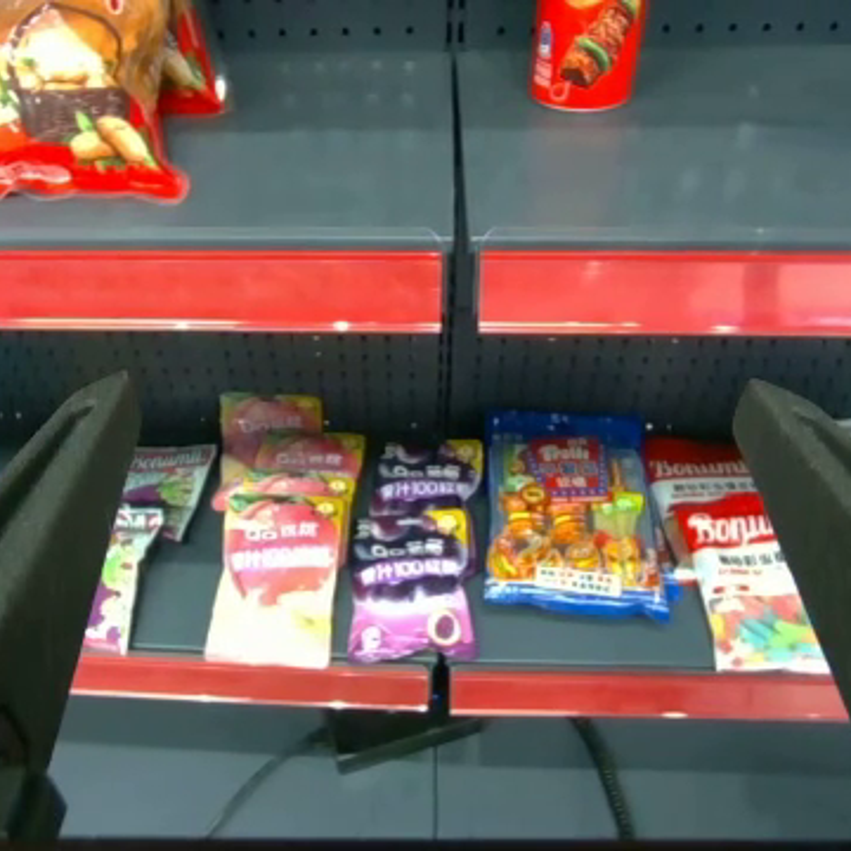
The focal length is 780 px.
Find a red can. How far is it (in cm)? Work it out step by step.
Pixel: (587, 34)
Edge pixels: (535, 55), (637, 55)
Size in the image = 637 - 535 = 102 px
True size ≈ 6.2 cm
Distance = focal length * true size / size in the image = 780 * 6.2 / 102 = 47.4 cm
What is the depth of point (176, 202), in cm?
41.9
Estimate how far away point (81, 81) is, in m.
0.409
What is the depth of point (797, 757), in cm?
97.2
